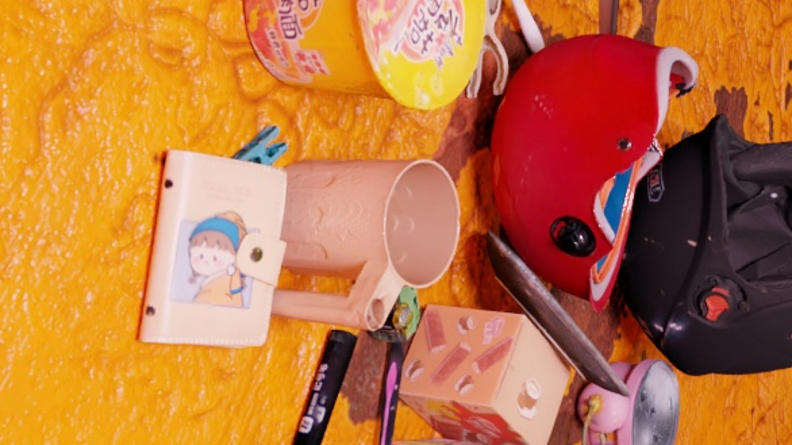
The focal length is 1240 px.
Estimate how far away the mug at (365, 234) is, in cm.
81.4
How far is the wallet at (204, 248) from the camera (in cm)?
76.0
